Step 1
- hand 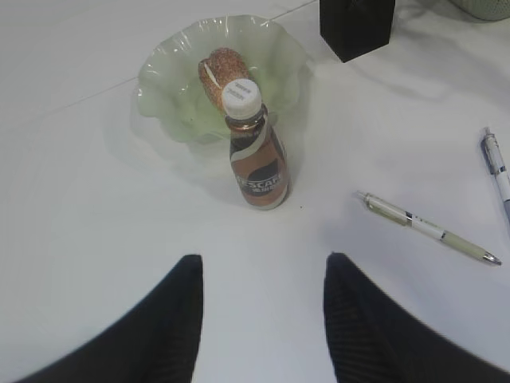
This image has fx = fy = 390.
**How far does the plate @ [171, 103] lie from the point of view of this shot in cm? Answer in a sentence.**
The distance from the camera to the plate @ [171, 103] is 52cm.

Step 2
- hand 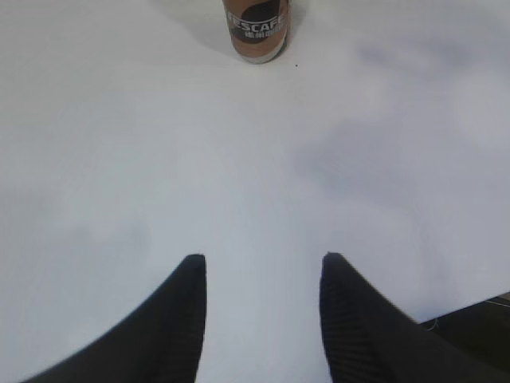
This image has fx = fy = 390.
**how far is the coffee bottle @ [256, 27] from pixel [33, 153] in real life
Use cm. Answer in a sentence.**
As the crow flies, pixel [33, 153] to the coffee bottle @ [256, 27] is 24cm.

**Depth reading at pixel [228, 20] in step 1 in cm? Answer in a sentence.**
Relative to the camera, pixel [228, 20] in step 1 sits at a depth of 54cm.

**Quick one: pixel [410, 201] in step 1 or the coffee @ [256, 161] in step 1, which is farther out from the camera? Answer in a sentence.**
Of the coffee @ [256, 161] in step 1 and pixel [410, 201] in step 1, the one with the larger depth is pixel [410, 201] in step 1.

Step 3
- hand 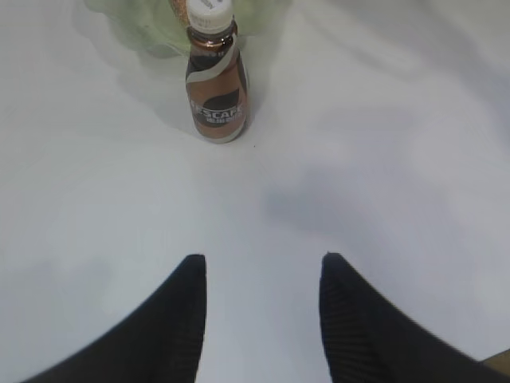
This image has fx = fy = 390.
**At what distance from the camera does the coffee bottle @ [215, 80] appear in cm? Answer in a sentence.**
In camera coordinates, the coffee bottle @ [215, 80] has a depth of 32cm.

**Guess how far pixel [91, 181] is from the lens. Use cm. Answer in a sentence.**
Seen from the camera, pixel [91, 181] lies at a depth of 39cm.

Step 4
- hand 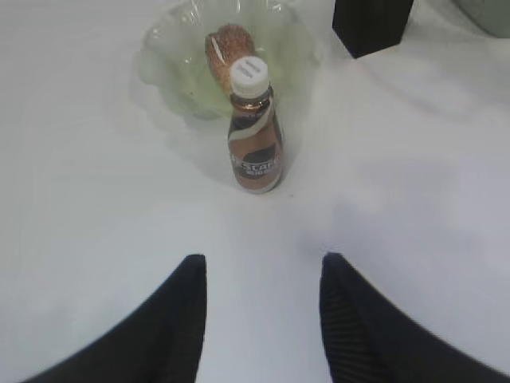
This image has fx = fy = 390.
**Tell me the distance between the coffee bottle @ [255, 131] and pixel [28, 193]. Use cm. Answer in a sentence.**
distance from the coffee bottle @ [255, 131] to pixel [28, 193] is roughly 29cm

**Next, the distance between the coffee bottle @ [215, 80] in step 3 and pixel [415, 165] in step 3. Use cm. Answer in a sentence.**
distance from the coffee bottle @ [215, 80] in step 3 to pixel [415, 165] in step 3 is roughly 22cm

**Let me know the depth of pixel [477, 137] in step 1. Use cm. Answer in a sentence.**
Pixel [477, 137] in step 1 appears at a camera distance of 44cm.

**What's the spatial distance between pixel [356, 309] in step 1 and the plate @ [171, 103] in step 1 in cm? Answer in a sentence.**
Between pixel [356, 309] in step 1 and the plate @ [171, 103] in step 1, the distance is 47cm.

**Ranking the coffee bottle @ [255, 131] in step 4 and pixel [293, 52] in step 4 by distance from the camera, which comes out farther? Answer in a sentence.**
Of the coffee bottle @ [255, 131] in step 4 and pixel [293, 52] in step 4, the one farther from the camera is pixel [293, 52] in step 4.

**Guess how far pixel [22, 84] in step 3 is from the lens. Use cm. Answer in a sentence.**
Seen from the camera, pixel [22, 84] in step 3 lies at a depth of 43cm.

